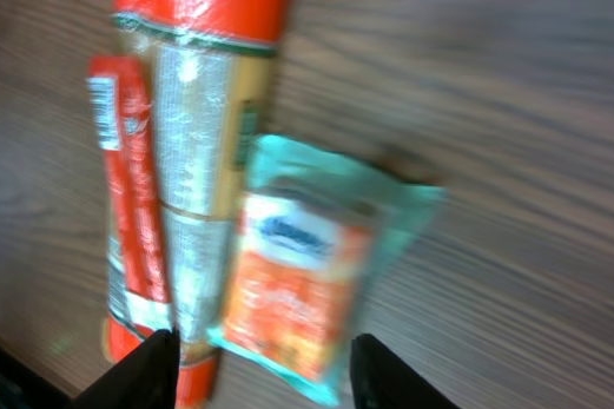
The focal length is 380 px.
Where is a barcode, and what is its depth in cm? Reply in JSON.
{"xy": [101, 87], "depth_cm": 17.4}
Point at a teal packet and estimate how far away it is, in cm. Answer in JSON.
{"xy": [332, 217], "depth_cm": 14.4}
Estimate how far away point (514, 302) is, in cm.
16.9
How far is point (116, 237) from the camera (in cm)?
22.3
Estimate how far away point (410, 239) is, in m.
0.179
